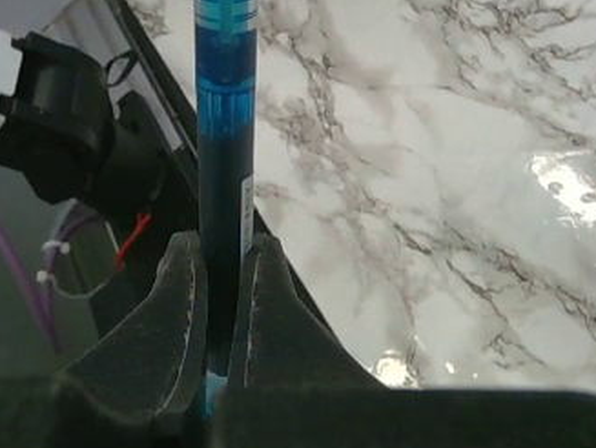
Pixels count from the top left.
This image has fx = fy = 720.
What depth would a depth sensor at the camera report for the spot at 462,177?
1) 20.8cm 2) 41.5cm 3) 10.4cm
2) 41.5cm

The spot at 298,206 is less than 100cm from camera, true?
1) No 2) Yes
2) Yes

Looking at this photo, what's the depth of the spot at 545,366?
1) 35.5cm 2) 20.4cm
1) 35.5cm

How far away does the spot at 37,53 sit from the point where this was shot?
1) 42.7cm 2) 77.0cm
1) 42.7cm

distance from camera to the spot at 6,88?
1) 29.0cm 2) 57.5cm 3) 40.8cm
3) 40.8cm

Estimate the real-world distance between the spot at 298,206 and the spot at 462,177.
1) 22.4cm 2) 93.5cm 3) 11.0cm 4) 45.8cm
3) 11.0cm

